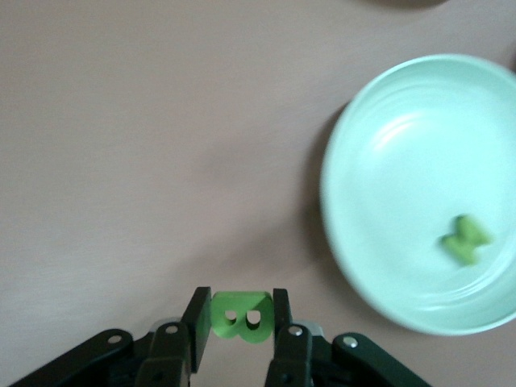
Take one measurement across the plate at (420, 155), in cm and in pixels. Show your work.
Physical size ≈ 18.4 cm
Edge pixels: (418, 58), (418, 330)
Size in pixels = 330 − 58 = 272 px
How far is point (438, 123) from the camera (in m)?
0.238
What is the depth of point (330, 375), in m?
0.106
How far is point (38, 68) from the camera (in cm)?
20.7
